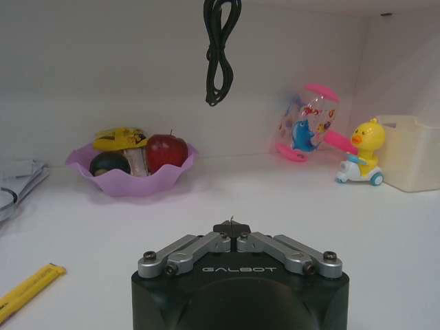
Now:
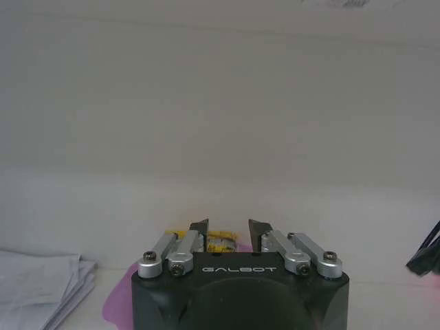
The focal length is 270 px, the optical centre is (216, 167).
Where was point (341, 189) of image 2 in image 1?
hidden
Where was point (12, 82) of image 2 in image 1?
out of view
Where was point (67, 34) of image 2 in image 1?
out of view
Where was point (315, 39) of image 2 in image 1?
out of view
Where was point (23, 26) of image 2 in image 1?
out of view
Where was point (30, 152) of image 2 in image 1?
out of view
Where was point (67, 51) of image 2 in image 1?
out of view
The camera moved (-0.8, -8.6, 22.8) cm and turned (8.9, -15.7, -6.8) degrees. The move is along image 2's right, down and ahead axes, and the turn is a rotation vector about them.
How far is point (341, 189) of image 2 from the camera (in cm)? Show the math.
Match in image 1: hidden, so can't triangulate
Estimated depth ≈ 40.6 cm
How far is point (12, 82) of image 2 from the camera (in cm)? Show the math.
Match in image 1: out of view, so can't triangulate
Estimated depth ≈ 35.2 cm
